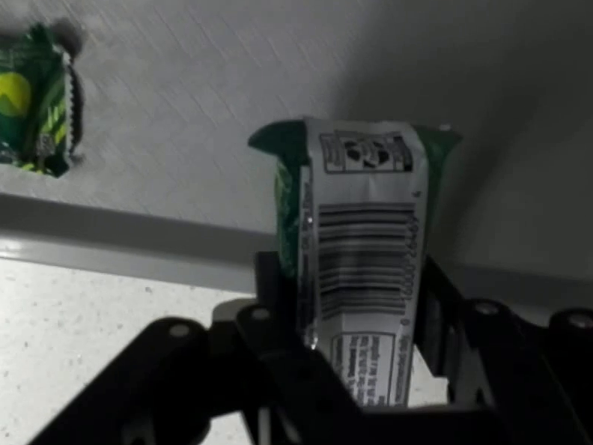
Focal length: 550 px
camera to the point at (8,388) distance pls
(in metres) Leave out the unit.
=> 0.236
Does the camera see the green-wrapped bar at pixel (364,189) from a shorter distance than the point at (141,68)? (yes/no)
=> Yes
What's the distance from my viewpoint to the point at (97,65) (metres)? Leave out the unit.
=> 0.191
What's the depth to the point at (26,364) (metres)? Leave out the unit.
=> 0.233
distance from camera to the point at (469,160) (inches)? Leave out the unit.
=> 8.5
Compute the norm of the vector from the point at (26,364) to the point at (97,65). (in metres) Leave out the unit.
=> 0.136
